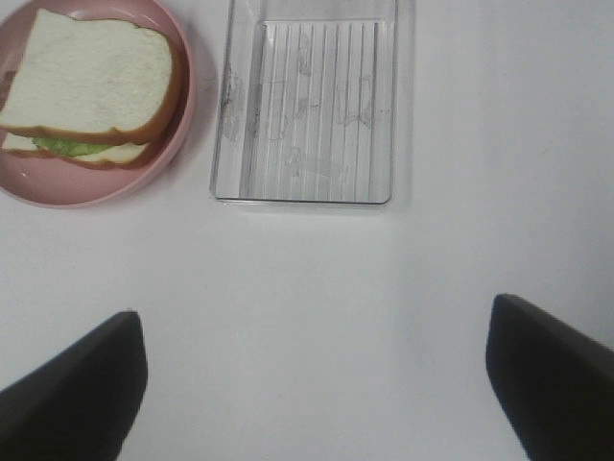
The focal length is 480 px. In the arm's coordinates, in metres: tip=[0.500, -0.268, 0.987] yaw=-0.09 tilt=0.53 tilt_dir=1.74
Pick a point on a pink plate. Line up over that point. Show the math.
Pink plate: at (52, 182)
Where the gripper would land: (347, 302)
Error right in the picture: about -0.252 m
Error up in the picture: about 0.100 m
Picture right, in the arm's axes = (cos(yaw), sin(yaw)) = (cos(-0.09), sin(-0.09)) = (0.996, -0.090)
Picture up, in the arm's axes = (-sin(yaw), cos(yaw)) = (0.090, 0.996)
Move = error right * picture right + error up * picture up = -0.252 * (0.996, -0.090) + 0.100 * (0.090, 0.996) = (-0.242, 0.122) m
Goal = tip + move = (0.500, -0.268) + (-0.242, 0.122) = (0.258, -0.146) m
Length of the move = sqrt((-0.242)^2 + 0.122^2) = 0.271 m
Lined up to begin with (within 0.02 m)? 0.271 >= 0.02, so no
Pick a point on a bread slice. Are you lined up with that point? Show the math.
Bread slice: at (97, 82)
Where the gripper would land: (347, 302)
Error right in the picture: about -0.190 m
Error up in the picture: about 0.169 m
Picture right, in the arm's axes = (cos(yaw), sin(yaw)) = (cos(-0.09), sin(-0.09)) = (0.996, -0.090)
Picture up, in the arm's axes = (-sin(yaw), cos(yaw)) = (0.090, 0.996)
Move = error right * picture right + error up * picture up = -0.190 * (0.996, -0.090) + 0.169 * (0.090, 0.996) = (-0.174, 0.185) m
Goal = tip + move = (0.500, -0.268) + (-0.174, 0.185) = (0.326, -0.083) m
Length of the move = sqrt((-0.174)^2 + 0.185^2) = 0.254 m
Lined up (within 0.02 m)? 0.254 >= 0.02, so no
